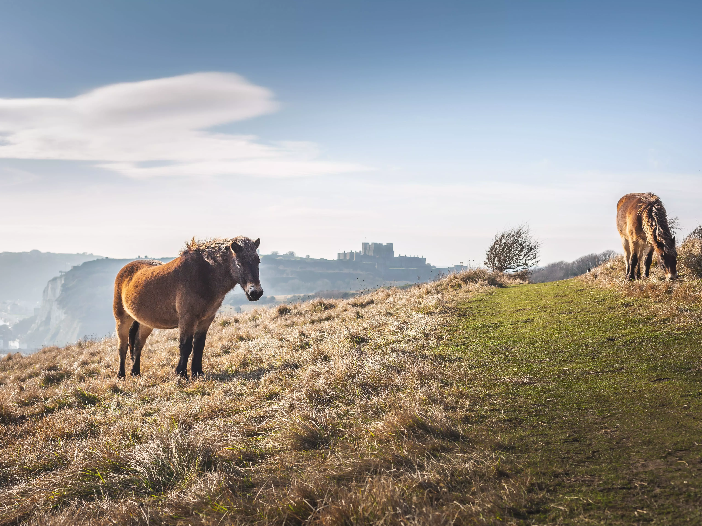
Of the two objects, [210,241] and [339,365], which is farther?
[210,241]

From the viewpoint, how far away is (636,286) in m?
7.29

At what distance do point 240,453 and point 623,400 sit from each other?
10.3 ft

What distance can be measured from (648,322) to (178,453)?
6077 millimetres

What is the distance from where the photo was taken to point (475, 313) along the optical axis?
9.25 m

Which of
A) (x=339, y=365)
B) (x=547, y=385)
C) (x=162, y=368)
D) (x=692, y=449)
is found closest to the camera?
(x=692, y=449)

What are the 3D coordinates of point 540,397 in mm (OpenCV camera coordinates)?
(1709, 1225, 3609)

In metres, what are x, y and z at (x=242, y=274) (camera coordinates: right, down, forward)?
(-2.07, 0.24, 7.57)

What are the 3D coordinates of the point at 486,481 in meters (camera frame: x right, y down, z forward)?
(0.79, 1.28, 2.34)

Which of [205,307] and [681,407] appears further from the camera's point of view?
[205,307]

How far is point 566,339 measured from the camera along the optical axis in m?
5.59

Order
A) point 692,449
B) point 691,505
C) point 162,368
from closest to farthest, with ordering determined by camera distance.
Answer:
point 691,505, point 692,449, point 162,368

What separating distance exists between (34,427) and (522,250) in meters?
23.2

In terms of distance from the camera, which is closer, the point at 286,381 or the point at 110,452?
the point at 110,452

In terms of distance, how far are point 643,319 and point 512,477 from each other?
186 inches

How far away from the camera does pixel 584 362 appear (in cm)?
448

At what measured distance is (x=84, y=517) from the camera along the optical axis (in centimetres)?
258

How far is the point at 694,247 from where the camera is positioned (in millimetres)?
8711

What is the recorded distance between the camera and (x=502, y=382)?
4.19 m

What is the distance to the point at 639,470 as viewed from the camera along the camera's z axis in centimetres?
224

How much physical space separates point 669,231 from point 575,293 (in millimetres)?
2196

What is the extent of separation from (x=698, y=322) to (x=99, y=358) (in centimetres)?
1403

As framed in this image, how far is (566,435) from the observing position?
9.14ft
